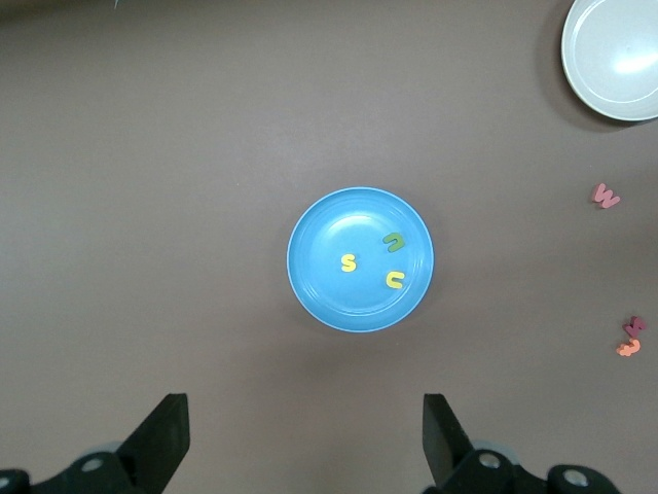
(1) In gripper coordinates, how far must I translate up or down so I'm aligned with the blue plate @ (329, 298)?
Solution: Down: 38 mm.
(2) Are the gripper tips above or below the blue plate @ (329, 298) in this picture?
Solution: Below.
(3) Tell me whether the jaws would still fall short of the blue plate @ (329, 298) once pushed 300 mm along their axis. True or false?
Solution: True.
